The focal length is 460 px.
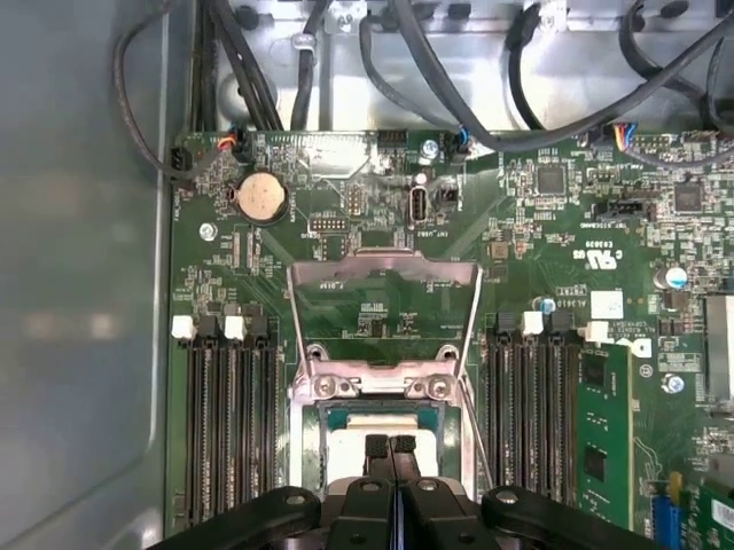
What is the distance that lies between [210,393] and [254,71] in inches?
5.66

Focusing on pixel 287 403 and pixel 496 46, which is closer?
pixel 287 403

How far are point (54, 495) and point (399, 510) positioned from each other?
98 millimetres

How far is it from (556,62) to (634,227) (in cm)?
8.5

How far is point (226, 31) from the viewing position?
204mm

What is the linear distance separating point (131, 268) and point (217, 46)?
0.116 metres

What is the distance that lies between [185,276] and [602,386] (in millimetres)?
171

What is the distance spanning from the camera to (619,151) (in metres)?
0.193

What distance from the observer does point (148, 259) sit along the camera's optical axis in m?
0.181

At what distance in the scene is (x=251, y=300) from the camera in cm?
19.2

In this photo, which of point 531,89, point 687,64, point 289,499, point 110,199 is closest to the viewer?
point 289,499

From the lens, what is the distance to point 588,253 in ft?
0.624

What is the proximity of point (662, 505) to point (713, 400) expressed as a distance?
4.8 centimetres

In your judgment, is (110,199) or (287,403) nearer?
(110,199)

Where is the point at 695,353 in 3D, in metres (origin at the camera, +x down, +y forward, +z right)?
(0.031, 0.187, 0.138)

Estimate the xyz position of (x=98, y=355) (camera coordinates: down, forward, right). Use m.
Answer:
(0.025, 0.147, -0.087)

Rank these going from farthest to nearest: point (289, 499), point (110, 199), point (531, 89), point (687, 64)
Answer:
point (531, 89)
point (687, 64)
point (110, 199)
point (289, 499)

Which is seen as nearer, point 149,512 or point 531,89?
point 149,512

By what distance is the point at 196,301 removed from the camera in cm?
19.3

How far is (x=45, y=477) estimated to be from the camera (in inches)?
4.88

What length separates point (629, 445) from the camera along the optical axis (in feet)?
0.502

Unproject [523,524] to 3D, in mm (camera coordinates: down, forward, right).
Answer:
(54, 100, 35)

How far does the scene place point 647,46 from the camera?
209 mm
